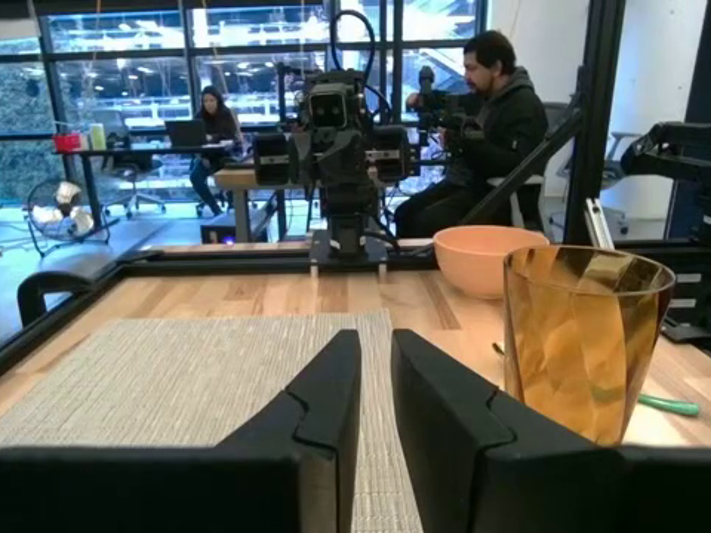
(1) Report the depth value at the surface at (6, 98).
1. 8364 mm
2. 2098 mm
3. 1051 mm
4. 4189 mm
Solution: 4
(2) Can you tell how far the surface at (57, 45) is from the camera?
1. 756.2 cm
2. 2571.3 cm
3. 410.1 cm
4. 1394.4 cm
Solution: 3
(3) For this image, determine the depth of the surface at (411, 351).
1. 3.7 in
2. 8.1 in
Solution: 1
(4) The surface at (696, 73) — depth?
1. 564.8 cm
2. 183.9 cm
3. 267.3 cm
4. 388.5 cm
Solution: 3
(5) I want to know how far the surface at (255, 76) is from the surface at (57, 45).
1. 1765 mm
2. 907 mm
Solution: 1
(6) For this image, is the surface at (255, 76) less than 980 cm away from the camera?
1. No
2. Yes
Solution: 2
